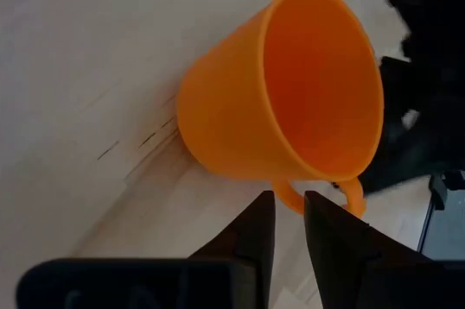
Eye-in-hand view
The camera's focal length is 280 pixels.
Q1. In terms of the image's left and right, which way does the handle at 351,186 go to reach the orange mug at 279,96?
A1. left

Q2. What vertical direction in the picture is the handle at 351,186 from the orange mug at 279,96, up or down?
A2. down

Q3. Moving the gripper 7.7 in ahead, are its fingertips left short of the orange mug at 279,96? Answer yes or no.
A3. no

